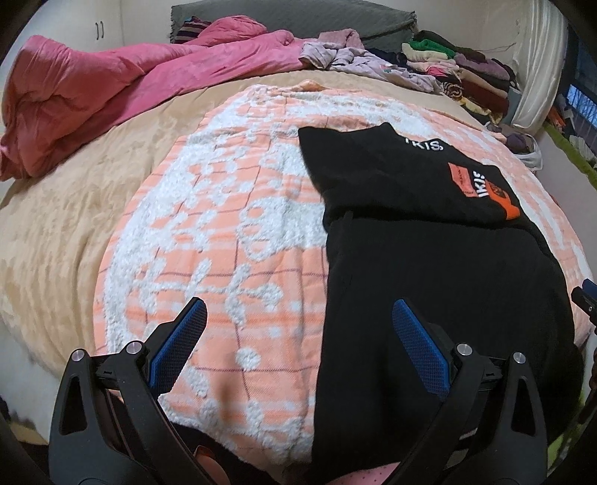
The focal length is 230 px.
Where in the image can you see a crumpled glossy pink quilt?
[93,86]

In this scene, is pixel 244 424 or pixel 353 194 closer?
pixel 244 424

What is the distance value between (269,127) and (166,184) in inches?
6.76

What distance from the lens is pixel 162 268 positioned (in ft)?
0.568

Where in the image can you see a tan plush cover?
[75, 208]

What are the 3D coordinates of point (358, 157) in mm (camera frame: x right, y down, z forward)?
(75, -100, 271)

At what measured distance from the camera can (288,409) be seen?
5.09 inches

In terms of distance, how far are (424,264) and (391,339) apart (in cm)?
7.8

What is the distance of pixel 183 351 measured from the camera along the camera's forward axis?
7.9 centimetres

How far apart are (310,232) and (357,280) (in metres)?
0.067

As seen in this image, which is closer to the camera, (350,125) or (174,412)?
(174,412)

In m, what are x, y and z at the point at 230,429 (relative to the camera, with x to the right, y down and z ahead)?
(-0.049, 0.139, 0.117)

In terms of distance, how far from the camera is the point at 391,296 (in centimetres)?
16.3

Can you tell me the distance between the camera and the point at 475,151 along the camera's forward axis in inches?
16.06

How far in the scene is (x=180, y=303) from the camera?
159 mm

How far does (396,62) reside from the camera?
1303 millimetres

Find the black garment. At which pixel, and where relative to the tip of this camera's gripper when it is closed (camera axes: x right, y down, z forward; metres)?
(428,283), offset (0.113, 0.005, 0.043)

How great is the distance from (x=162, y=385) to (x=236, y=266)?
127 mm

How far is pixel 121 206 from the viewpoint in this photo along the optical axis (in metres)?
0.228

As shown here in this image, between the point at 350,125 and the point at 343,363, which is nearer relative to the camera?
the point at 343,363
